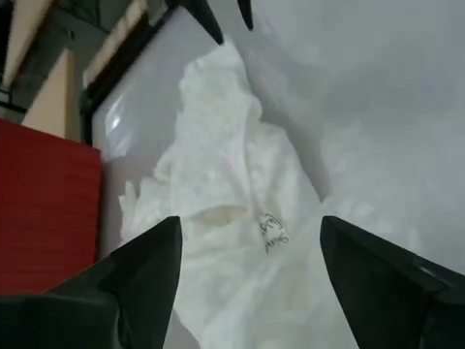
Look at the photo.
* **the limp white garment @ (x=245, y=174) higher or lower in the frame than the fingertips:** higher
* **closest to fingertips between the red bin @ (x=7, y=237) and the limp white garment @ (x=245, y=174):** the limp white garment
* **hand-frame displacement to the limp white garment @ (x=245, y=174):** 0.4 inches to the right / 1.6 inches down / 7.0 inches forward
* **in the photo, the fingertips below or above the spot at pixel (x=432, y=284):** above
